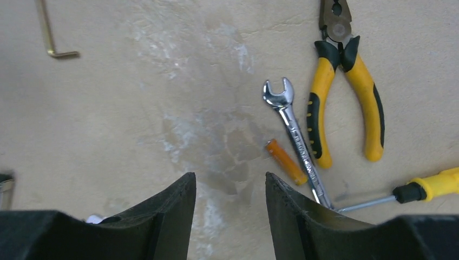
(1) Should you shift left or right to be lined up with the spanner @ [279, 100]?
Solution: For the spanner @ [279, 100], it's right.
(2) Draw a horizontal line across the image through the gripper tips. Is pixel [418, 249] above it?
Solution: No.
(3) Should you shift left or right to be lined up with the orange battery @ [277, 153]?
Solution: For the orange battery @ [277, 153], it's right.
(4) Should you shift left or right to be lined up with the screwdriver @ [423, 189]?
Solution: For the screwdriver @ [423, 189], it's right.
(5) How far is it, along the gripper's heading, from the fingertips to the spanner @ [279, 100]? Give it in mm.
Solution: Around 62 mm forward.
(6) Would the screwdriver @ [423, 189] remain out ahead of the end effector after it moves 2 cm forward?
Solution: no
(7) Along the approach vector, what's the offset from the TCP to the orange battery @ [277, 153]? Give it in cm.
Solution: Roughly 3.2 cm ahead of the tips.
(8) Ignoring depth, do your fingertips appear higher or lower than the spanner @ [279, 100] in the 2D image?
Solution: The fingertips are lower in the 2D image.
